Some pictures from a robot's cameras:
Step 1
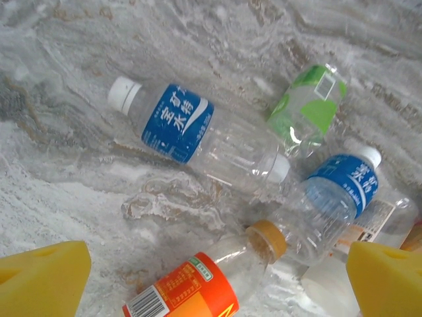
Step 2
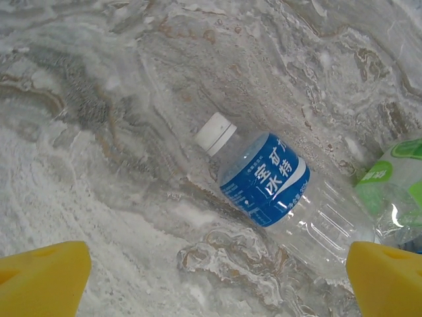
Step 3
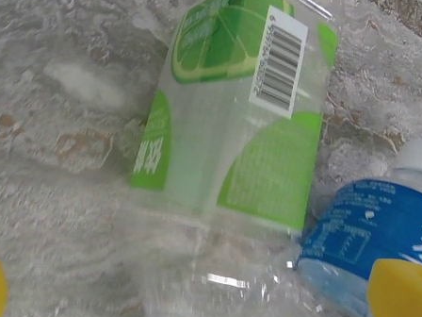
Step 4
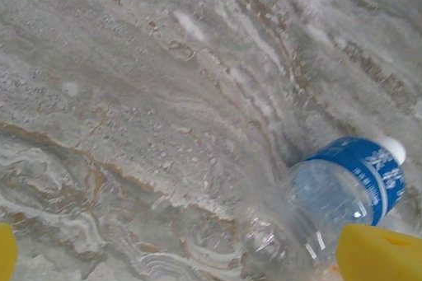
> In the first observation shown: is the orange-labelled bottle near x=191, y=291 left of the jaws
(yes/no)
yes
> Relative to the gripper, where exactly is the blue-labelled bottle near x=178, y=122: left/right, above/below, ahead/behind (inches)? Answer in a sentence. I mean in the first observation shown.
Seen from the gripper's frame, the fingertips reach the blue-labelled bottle near x=178, y=122 by moving 1.3 inches to the left, 0.2 inches up and 5.5 inches forward.
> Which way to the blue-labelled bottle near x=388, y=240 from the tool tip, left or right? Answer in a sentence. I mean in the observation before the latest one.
Relative to my fingers, the blue-labelled bottle near x=388, y=240 is on my right.
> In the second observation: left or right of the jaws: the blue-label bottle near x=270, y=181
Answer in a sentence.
In the photo, the blue-label bottle near x=270, y=181 is found to the right of the gripper.
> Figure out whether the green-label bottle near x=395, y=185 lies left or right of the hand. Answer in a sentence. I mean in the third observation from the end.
The green-label bottle near x=395, y=185 lies to the gripper's right.
